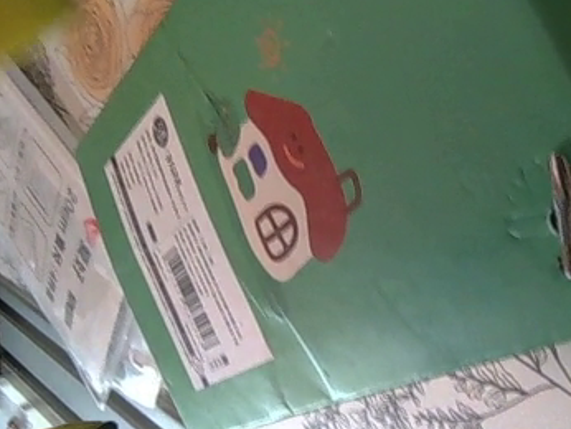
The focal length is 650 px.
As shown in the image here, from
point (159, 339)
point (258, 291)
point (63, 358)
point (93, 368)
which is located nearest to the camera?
point (258, 291)

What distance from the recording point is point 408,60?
0.307 ft

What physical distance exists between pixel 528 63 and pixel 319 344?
0.070 meters

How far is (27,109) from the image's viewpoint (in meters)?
0.237

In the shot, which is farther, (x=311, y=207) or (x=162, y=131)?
(x=162, y=131)

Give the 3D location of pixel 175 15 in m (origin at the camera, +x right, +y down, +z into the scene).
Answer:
(-0.023, -0.042, 0.140)

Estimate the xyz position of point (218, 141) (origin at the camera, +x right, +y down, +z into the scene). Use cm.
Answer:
(-1.3, -1.5, 13.6)

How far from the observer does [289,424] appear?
16.8 centimetres

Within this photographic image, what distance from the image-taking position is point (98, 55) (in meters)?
0.202

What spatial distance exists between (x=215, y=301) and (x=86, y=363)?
11.4 centimetres

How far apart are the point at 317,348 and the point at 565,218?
6.2 cm

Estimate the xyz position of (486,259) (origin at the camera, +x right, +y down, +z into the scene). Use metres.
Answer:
(0.029, 0.007, 0.092)

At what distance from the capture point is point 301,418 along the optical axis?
164 mm

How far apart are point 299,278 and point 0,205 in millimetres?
188

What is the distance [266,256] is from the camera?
0.132 m

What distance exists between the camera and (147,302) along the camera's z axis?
0.594ft

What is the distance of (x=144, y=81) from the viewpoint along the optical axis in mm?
156

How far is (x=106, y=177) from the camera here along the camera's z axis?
0.601 ft

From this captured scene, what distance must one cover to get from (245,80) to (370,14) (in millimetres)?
34

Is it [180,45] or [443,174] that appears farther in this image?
[180,45]

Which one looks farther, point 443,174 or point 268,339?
point 268,339

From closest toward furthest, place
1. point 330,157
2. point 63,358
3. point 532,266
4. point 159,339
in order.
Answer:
point 532,266 < point 330,157 < point 159,339 < point 63,358

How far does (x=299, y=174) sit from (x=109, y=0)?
0.340 feet
